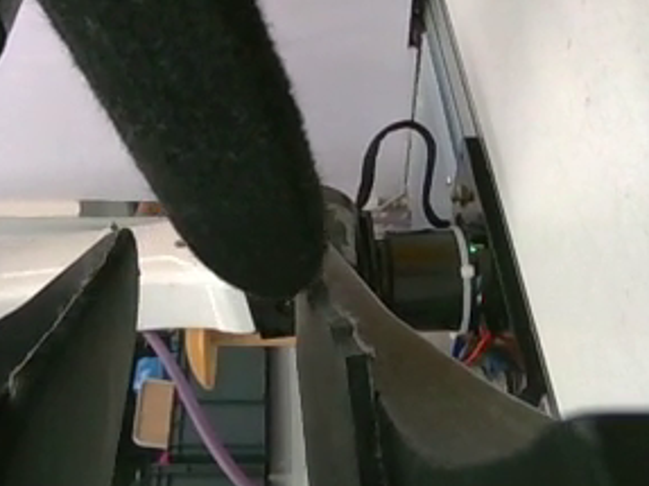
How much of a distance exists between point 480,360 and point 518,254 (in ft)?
0.242

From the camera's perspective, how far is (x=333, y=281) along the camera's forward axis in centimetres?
11.8

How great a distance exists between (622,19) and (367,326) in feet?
0.879

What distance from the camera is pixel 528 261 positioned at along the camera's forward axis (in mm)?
475

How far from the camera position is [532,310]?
46.8cm

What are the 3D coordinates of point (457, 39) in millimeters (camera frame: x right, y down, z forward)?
(96, -148, 641)

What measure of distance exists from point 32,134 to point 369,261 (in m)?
0.449

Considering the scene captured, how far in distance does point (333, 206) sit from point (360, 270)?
41 mm

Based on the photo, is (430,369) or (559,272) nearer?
(430,369)

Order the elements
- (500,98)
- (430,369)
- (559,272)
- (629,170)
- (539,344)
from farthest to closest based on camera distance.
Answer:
(500,98) > (539,344) > (559,272) > (629,170) > (430,369)

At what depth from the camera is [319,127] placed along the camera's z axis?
2.870 ft

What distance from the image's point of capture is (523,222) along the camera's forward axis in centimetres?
48.2

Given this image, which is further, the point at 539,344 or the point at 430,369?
the point at 539,344

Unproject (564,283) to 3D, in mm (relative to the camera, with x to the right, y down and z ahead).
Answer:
(108, 17, 414)

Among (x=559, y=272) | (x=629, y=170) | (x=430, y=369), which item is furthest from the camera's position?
(x=559, y=272)

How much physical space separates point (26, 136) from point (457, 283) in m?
0.500

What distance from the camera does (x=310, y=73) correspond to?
2.709 ft

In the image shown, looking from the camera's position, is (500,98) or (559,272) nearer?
(559,272)

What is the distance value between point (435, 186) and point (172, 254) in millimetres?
293

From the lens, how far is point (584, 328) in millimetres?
389

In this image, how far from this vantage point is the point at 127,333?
13.9 cm

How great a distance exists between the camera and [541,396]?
0.454 meters

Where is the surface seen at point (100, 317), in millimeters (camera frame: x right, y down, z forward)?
(-29, 10, 115)
